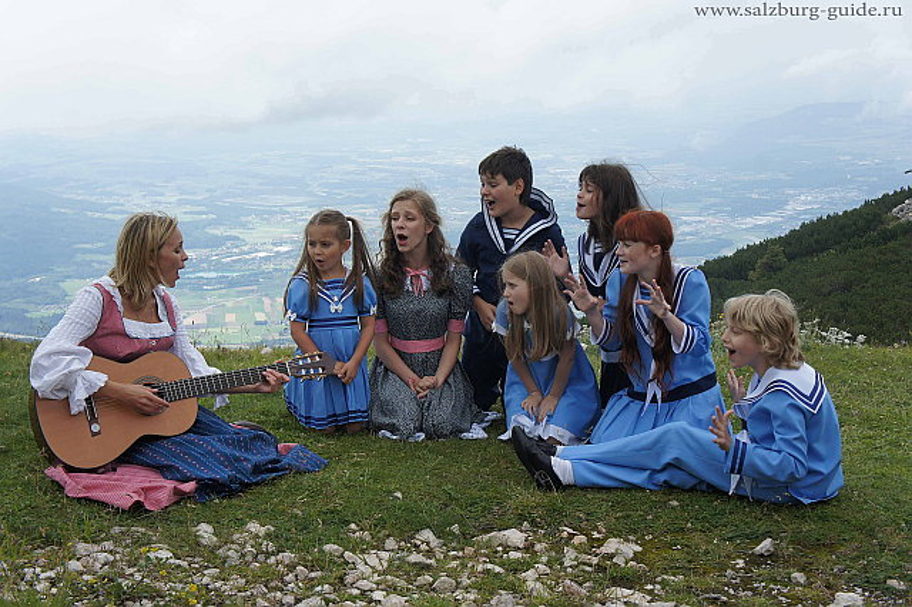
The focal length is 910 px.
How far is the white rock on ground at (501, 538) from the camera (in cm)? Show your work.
Endpoints: (477, 537), (526, 542)
Physical span ≈ 28.7 cm
Span in pixels = √((526 − 477)² + (542 − 537)²) = 49 px
Depth = focal length × physical span / span in pixels = 910 × 28.7 / 49 = 533.0 cm
